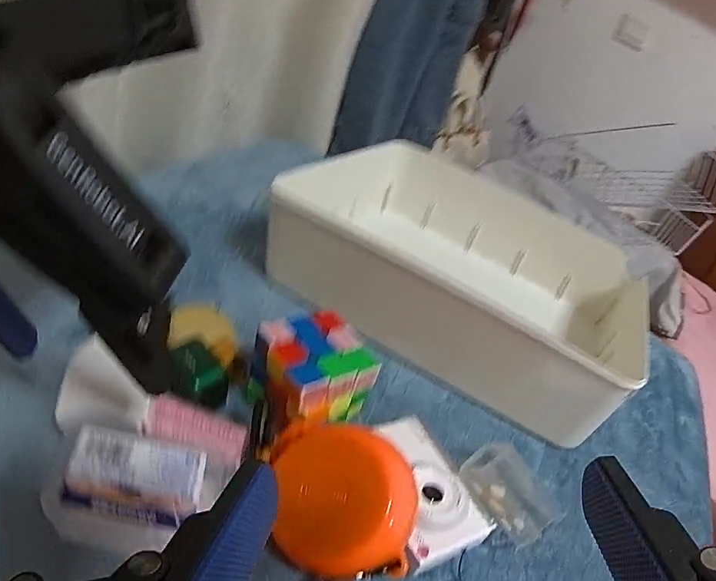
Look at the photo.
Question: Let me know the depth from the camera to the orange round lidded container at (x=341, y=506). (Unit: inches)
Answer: 7.7in.

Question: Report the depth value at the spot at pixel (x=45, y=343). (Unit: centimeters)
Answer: 27.7cm.

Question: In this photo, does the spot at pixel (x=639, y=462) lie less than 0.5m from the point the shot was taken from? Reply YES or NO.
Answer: YES.

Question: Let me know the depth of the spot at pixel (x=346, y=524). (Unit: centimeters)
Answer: 19.0cm.

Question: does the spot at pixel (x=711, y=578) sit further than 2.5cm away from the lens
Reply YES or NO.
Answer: YES.

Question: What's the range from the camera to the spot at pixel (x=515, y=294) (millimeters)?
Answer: 485mm.

